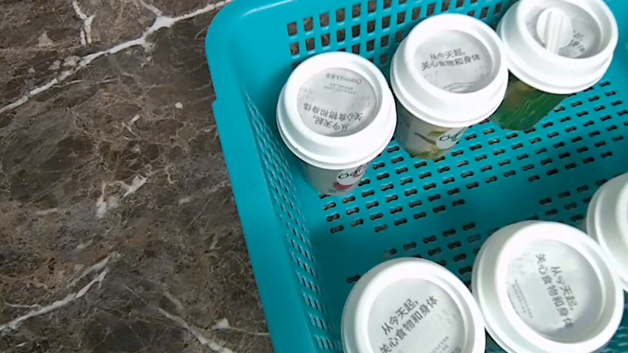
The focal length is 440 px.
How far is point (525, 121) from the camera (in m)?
0.32
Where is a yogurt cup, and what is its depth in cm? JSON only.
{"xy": [337, 102], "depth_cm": 26.7}
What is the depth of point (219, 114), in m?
0.23
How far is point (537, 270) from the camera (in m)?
0.23
